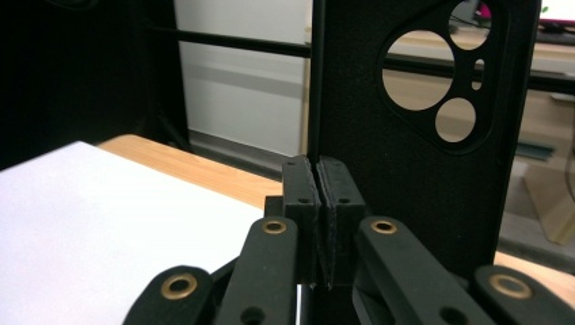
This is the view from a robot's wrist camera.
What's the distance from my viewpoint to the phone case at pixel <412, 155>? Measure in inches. about 4.2 inches
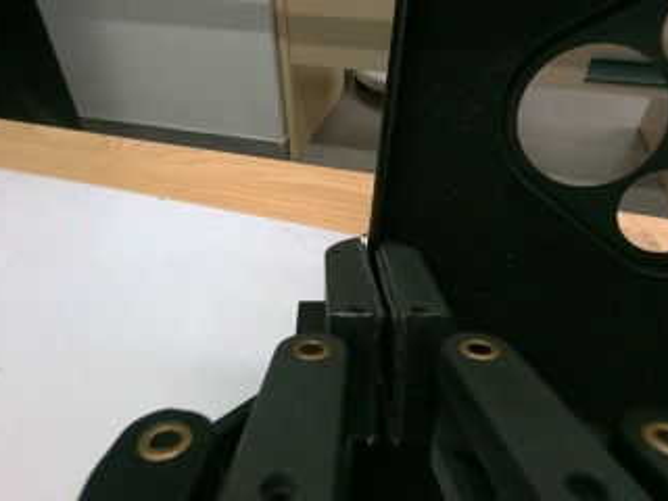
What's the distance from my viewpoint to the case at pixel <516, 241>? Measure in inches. about 4.9 inches
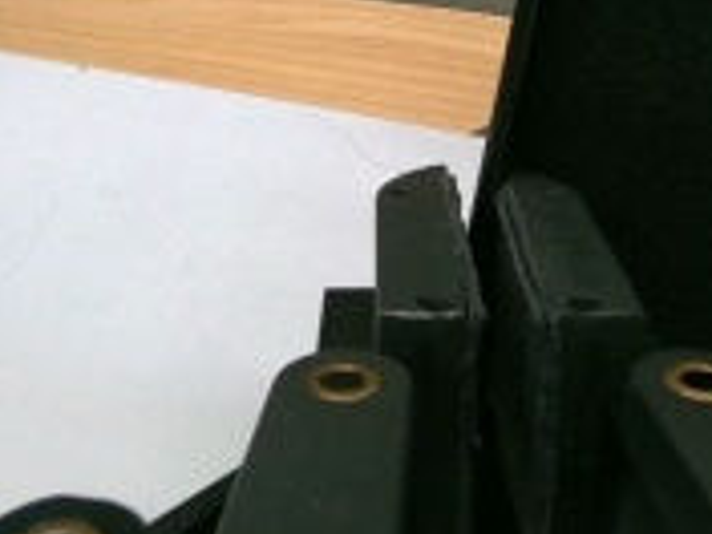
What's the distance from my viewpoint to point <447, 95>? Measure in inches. about 11.8 inches
